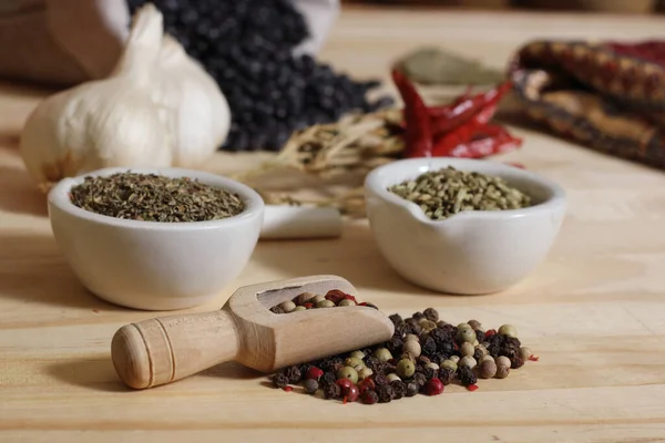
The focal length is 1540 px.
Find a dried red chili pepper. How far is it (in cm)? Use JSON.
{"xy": [415, 119], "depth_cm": 61.7}
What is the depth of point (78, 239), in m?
0.465
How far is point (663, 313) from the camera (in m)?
0.499
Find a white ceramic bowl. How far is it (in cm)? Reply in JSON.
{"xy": [155, 247], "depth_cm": 45.9}
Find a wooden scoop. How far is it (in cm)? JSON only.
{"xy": [246, 333], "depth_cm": 43.7}
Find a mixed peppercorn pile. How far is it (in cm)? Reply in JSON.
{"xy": [406, 357], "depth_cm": 44.8}
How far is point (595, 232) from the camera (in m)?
0.575
